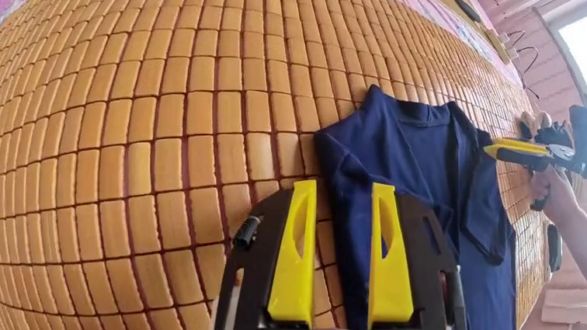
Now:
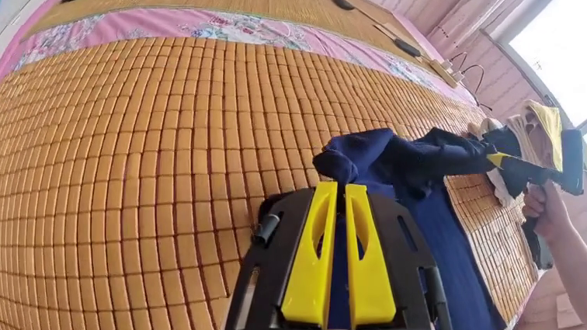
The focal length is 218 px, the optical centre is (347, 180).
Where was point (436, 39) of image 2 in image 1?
[486, 3]
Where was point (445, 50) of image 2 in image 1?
[494, 17]
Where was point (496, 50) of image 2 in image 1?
[546, 32]
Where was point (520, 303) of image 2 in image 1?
[531, 304]
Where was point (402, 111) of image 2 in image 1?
[474, 88]
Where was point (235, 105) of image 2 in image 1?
[304, 54]
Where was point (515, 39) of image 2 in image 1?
[567, 28]
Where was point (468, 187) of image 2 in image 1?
[519, 185]
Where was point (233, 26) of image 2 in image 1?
out of view
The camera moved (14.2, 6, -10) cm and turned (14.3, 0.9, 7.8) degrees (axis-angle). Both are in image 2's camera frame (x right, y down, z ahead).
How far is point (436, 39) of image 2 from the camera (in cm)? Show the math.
Same point in image 1: (486, 3)
Lens distortion: too large to triangulate
Depth ≈ 197.8 cm
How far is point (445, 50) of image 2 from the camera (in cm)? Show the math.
Same point in image 1: (494, 17)
Lens distortion: too large to triangulate
Depth ≈ 189.3 cm
